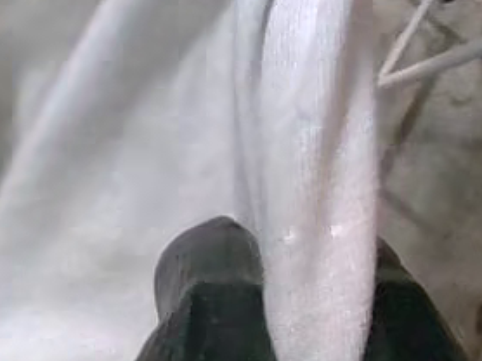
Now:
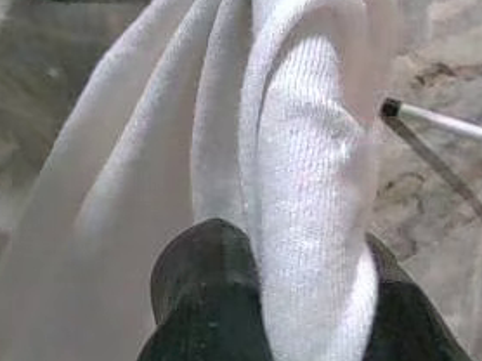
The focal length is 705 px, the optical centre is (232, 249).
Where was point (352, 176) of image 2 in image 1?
moved
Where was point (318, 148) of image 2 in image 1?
moved
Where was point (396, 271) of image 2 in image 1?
on the gripper
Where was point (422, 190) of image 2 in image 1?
hidden
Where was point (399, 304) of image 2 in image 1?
on the gripper
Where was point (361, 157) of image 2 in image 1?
moved
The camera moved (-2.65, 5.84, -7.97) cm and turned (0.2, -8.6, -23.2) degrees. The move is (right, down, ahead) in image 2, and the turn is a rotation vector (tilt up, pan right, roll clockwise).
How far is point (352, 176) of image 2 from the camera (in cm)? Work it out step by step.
Match in image 1: it moved, so can't triangulate
Depth ≈ 7.5 cm
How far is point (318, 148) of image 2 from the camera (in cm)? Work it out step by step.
Match in image 1: it moved, so can't triangulate
Depth ≈ 7.4 cm
